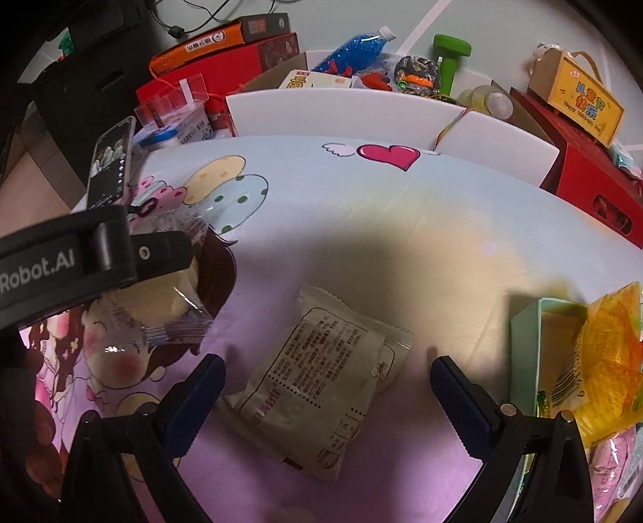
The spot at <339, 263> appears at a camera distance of 14.3cm.
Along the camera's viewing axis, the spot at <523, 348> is 9.7cm out.
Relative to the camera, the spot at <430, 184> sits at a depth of 17.1cm.
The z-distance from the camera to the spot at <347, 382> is 9.9cm.
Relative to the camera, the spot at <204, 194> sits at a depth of 18.3cm.
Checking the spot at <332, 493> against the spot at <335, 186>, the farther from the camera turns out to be the spot at <335, 186>.
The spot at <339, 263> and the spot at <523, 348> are 11.7cm apart.
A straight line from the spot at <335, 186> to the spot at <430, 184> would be 7.5cm long.
